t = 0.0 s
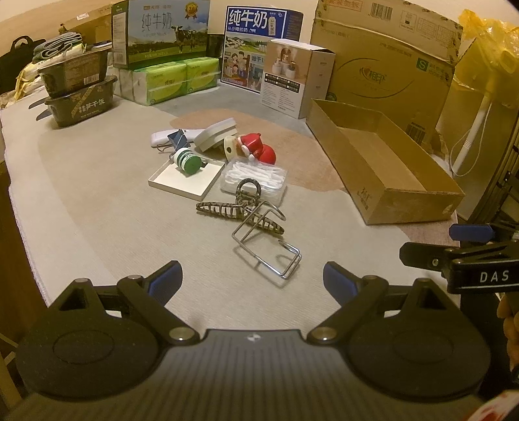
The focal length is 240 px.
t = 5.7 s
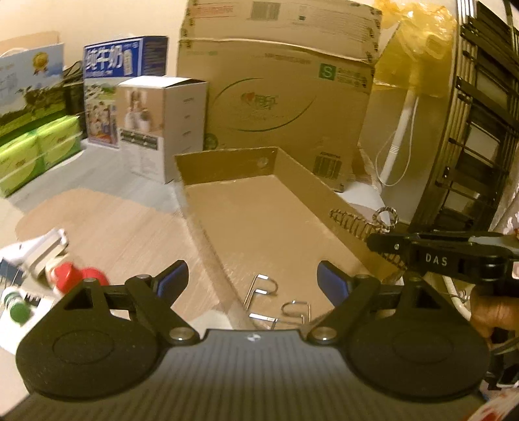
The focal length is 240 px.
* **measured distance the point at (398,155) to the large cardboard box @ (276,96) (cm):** 67
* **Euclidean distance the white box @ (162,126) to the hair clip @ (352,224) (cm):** 34
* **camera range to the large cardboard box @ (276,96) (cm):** 42
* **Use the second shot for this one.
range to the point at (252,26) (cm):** 36
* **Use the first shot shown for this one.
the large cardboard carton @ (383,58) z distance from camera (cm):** 46
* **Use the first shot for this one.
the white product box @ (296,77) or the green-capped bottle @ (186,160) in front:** green-capped bottle
